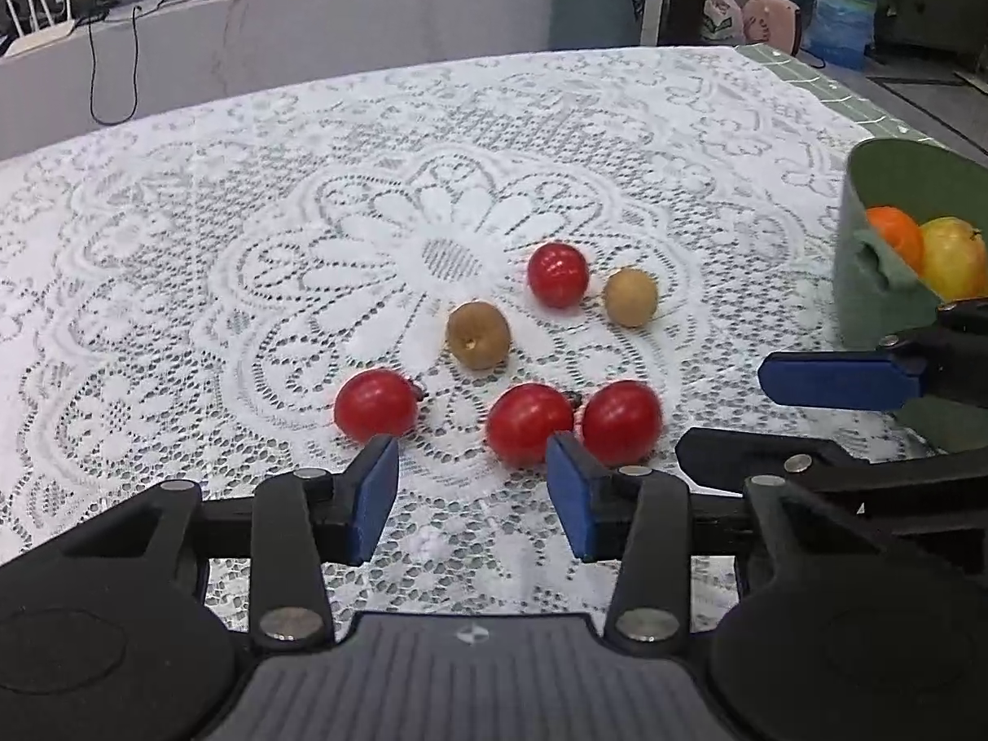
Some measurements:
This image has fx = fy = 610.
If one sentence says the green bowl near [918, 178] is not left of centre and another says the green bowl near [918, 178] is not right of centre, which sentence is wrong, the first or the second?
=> the second
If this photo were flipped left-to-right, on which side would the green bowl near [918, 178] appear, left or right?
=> left
